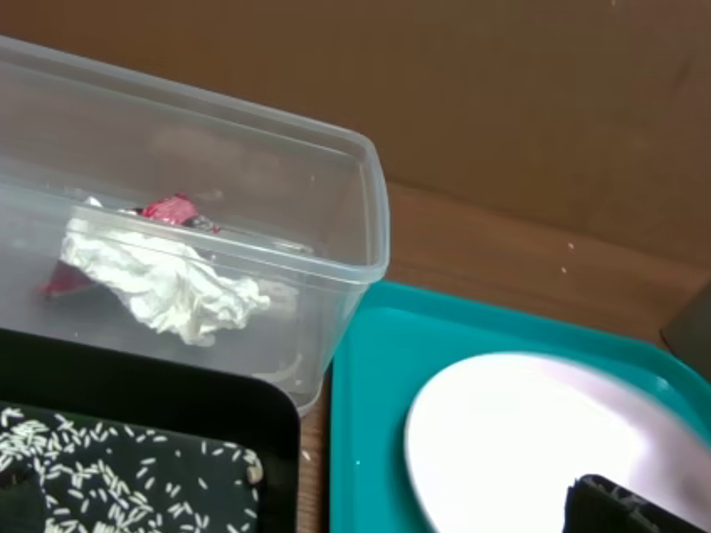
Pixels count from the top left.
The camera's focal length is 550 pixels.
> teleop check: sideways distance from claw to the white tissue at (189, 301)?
My estimate is 0.059 metres left.
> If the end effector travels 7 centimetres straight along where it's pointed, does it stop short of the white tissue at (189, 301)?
Yes
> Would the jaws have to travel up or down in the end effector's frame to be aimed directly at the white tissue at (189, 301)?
It's down.
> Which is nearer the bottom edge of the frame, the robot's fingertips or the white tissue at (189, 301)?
The robot's fingertips are closer to the bottom edge than the white tissue at (189, 301).
